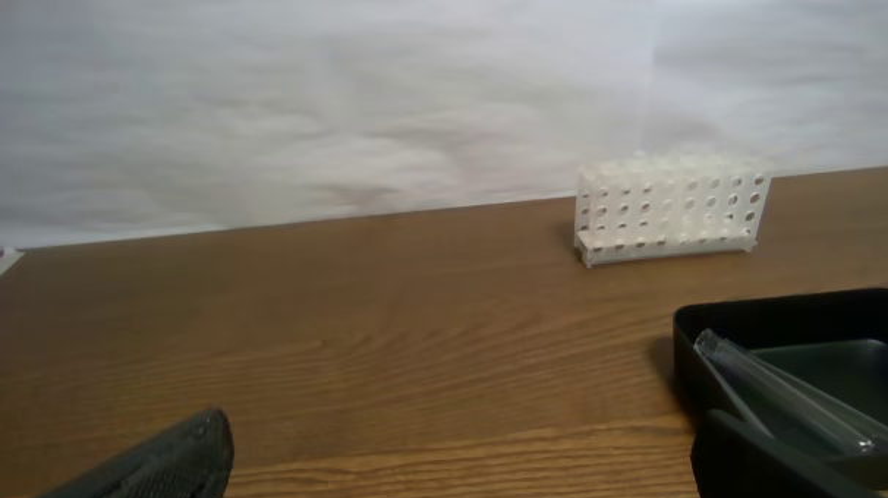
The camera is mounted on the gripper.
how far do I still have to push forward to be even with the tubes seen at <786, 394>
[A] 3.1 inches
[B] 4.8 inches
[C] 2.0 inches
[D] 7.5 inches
D
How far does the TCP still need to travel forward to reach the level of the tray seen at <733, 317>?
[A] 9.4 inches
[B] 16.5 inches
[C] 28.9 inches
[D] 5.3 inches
A
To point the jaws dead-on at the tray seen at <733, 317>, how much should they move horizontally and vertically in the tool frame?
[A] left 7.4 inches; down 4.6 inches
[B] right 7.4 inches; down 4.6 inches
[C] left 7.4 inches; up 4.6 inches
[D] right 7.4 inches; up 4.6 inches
B
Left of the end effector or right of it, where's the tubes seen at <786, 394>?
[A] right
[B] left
A
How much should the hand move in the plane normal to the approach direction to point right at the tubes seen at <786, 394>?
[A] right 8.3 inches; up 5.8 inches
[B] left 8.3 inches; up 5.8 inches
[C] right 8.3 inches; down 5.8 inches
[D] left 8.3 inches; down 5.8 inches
C
